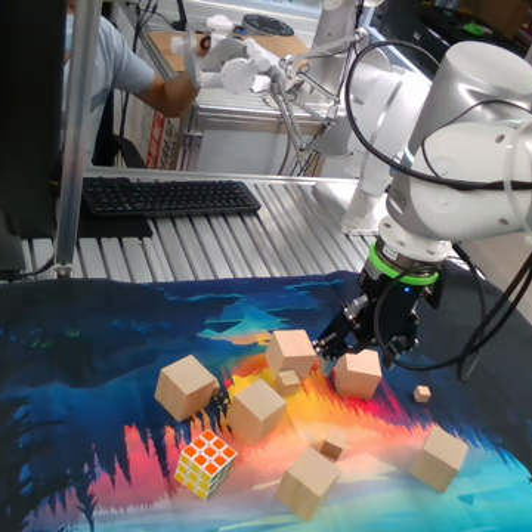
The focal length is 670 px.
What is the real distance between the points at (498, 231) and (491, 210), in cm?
2.4
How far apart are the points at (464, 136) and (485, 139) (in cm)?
1.9
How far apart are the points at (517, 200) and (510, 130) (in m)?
0.055
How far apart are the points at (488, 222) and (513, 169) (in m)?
0.049
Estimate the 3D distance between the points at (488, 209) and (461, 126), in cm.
7.4
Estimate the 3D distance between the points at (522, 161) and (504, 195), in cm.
2.9
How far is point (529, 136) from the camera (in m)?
0.498
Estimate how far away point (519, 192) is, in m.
0.502
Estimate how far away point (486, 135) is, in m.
0.524
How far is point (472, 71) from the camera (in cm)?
63.8
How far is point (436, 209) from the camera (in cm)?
56.1
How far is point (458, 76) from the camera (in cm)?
65.1
